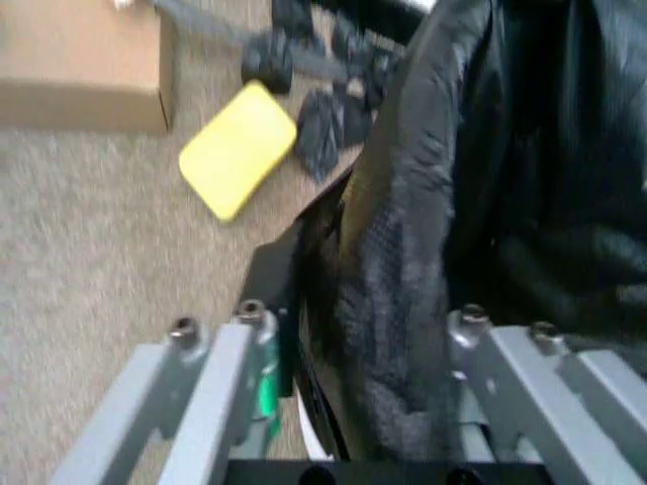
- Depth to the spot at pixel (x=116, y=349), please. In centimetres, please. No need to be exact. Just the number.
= 26
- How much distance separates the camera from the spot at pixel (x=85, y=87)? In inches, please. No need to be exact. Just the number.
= 10
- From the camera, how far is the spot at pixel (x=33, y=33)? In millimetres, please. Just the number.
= 254
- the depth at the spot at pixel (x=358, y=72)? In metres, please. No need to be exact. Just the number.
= 0.41
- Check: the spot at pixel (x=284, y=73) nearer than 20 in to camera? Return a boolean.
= true
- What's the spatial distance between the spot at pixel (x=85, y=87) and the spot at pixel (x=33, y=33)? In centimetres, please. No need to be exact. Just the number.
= 5
